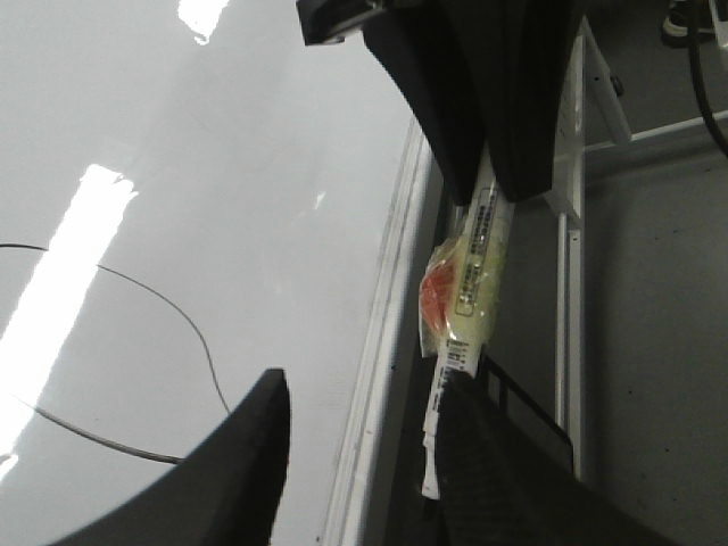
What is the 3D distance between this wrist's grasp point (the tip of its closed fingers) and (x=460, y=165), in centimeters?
10.6

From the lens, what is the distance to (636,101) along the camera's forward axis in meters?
1.32

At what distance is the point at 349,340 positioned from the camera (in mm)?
295

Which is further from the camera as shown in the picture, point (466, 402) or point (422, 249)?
point (422, 249)

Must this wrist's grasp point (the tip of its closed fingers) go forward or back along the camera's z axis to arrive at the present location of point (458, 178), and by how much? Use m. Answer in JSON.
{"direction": "forward", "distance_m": 0.080}

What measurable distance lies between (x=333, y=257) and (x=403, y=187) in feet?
0.22

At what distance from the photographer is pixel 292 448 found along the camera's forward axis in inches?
10.54

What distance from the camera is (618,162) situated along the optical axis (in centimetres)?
121.7

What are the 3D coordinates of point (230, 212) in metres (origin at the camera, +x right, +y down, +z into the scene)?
(-0.077, -0.022, 0.321)

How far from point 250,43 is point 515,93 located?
26.2 cm

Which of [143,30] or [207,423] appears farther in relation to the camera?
[143,30]

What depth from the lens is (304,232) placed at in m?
0.32

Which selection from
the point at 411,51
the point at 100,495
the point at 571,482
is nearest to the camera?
the point at 571,482

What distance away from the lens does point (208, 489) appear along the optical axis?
0.07 metres

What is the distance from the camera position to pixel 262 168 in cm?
33.7

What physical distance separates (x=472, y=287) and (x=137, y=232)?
219mm

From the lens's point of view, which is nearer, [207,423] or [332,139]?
[207,423]

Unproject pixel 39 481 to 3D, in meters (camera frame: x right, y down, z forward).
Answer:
(-0.142, 0.101, 0.247)

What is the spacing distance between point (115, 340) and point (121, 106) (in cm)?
14.9

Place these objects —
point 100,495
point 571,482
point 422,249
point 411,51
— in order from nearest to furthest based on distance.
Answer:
point 571,482 < point 411,51 < point 100,495 < point 422,249

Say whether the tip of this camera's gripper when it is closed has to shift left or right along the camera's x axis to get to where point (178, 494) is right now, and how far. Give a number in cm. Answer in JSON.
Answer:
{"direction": "left", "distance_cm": 2.3}

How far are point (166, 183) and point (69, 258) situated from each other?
0.07m

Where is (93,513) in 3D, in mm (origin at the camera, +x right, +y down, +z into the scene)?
(-116, 113, 243)

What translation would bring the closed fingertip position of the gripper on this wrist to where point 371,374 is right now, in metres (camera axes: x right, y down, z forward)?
(0.004, 0.030, 0.169)

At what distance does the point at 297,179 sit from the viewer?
0.34m

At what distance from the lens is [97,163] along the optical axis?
1.066 feet

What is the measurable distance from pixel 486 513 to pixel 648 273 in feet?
3.65
